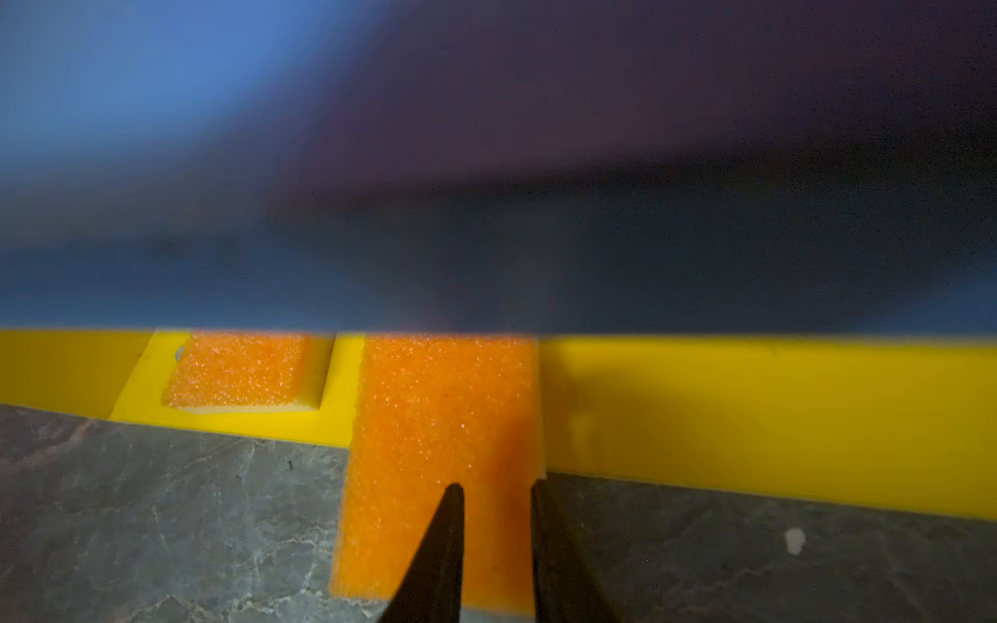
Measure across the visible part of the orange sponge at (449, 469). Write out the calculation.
Actual size ≈ 6.7 cm
Endpoints: (348, 463), (538, 476)
Apparent size = √((538 - 348)² + (476 - 463)²) = 190 px
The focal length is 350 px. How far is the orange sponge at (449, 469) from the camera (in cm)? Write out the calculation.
Depth = focal length · actual size / apparent size = 350 · 6.7 / 190 = 12.3 cm
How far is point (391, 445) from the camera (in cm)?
12.5
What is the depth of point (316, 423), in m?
0.157
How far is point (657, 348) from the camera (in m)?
0.136
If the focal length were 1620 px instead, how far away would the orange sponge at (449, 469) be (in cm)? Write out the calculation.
Depth = focal length · actual size / apparent size = 1620 · 6.7 / 190 = 57.1 cm
